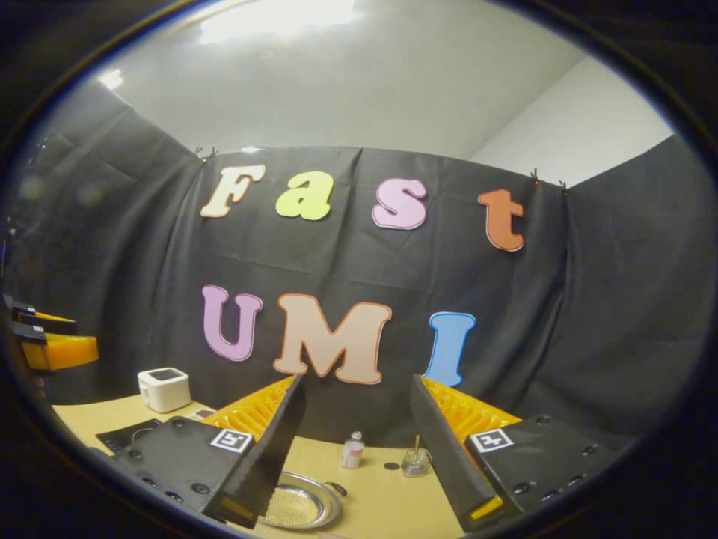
- Which is closer to the camera if you compare the small bottle @ 353,451 and the stick @ 416,445?
A) the stick B) the small bottle
- B)
- Compute the depth of the spot at 171,302 in camera coordinates.
A) 129cm B) 82cm
- B)
- closest to cam between the spot at 276,201 and the spot at 415,355?
A) the spot at 415,355 B) the spot at 276,201
- A)
- What's the camera's distance to the spot at 274,381?
A) 72cm B) 32cm C) 48cm D) 108cm
- A)
- Say the depth of the spot at 317,319.
A) 75cm B) 38cm
- A)
- Give me the range from the camera to the spot at 502,402.
A) 131cm B) 64cm C) 31cm
- B)
